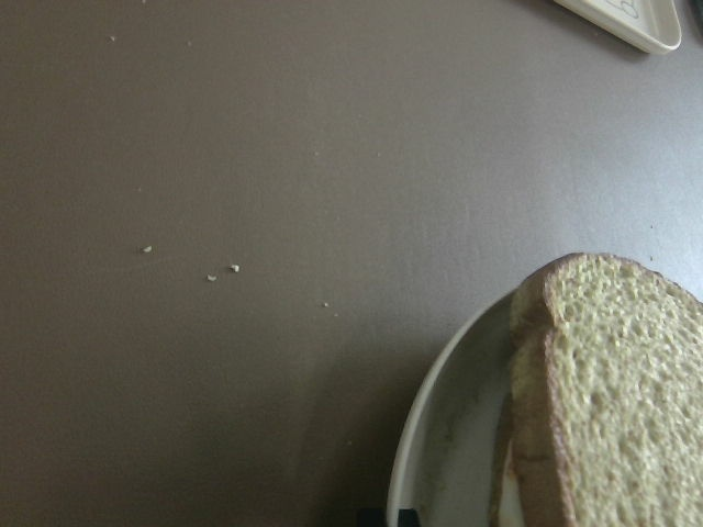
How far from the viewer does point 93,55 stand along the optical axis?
170 mm

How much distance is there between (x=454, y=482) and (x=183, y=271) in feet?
0.370

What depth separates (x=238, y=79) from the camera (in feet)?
0.634

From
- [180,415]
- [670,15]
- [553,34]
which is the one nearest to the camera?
[180,415]

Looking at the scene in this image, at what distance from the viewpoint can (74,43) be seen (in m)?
0.168

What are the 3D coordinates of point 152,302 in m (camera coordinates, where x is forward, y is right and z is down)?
(0.156, -0.061, 0.011)

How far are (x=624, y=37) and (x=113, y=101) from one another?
322 mm

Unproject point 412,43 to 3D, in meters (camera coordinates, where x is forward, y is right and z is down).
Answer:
(0.243, 0.029, -0.106)

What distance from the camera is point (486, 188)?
0.237m

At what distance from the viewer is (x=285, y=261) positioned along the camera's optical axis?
180 mm

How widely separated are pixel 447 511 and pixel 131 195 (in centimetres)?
14.4

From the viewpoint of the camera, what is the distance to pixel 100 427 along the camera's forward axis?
0.459 ft

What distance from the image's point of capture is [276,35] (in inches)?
8.16

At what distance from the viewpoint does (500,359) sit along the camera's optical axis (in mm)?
190

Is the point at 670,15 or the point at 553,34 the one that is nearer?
the point at 553,34

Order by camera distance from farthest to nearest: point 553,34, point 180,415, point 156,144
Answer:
point 553,34, point 156,144, point 180,415

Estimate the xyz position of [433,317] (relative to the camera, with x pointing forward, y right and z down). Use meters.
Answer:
(0.201, 0.032, 0.020)

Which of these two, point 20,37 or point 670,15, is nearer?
point 20,37

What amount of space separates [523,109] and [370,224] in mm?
124

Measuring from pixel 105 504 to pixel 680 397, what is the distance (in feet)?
0.565

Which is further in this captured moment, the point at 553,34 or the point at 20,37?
the point at 553,34

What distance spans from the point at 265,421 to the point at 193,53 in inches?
5.26

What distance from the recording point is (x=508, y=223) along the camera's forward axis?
23.6 centimetres
